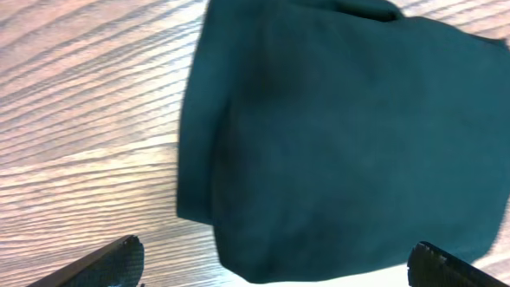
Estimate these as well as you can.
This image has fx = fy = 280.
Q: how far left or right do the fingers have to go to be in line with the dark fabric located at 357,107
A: right: 2.2 in
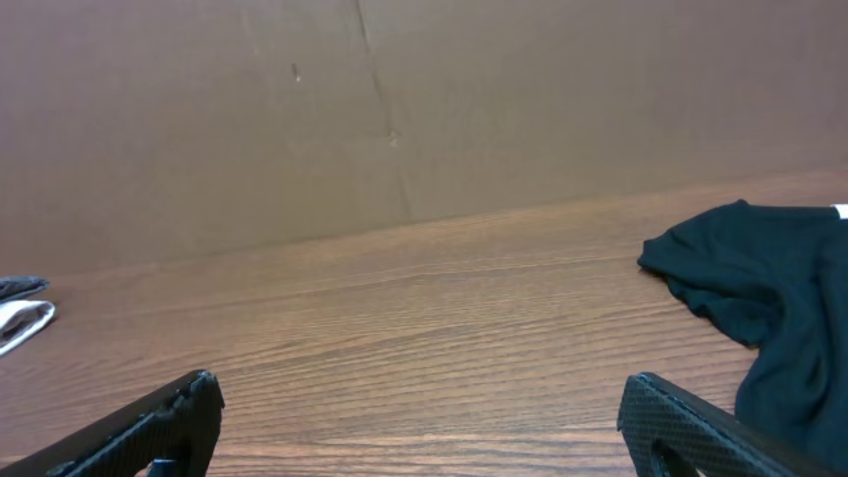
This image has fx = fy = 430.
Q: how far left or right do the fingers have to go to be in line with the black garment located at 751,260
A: right: 11.5 in
